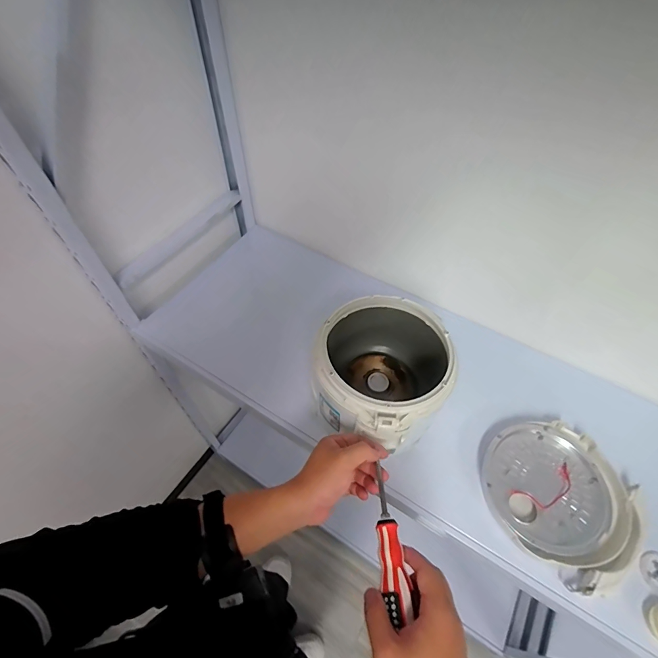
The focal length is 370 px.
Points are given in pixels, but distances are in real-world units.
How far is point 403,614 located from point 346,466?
0.465 feet

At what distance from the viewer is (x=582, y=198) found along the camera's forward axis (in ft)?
2.295

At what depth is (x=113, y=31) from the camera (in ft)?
1.658

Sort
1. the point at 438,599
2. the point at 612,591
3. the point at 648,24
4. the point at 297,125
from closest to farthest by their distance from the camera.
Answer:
the point at 438,599, the point at 612,591, the point at 648,24, the point at 297,125

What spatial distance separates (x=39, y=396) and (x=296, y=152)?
0.807m

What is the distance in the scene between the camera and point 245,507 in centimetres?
40.1

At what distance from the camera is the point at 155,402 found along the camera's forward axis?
105.5 centimetres

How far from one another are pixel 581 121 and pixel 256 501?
83.3 cm

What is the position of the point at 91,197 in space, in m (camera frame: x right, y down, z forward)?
(-0.404, -0.225, 0.630)

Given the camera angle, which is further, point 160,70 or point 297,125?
point 297,125

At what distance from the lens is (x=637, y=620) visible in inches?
19.65

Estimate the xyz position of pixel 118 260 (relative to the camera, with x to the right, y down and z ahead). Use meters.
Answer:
(-0.437, -0.142, 0.769)

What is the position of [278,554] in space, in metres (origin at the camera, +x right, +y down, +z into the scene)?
(-0.194, 0.858, 1.408)

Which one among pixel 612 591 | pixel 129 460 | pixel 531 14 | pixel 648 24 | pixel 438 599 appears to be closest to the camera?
pixel 438 599

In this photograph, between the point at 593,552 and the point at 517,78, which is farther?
the point at 517,78

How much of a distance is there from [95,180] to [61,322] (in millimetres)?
291

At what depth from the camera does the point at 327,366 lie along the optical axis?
493 mm

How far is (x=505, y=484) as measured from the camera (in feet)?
1.881

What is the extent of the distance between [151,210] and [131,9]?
33.1 cm

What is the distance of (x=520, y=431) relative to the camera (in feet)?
2.038

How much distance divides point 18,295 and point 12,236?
0.437 feet

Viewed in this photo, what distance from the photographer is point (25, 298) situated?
65.6cm
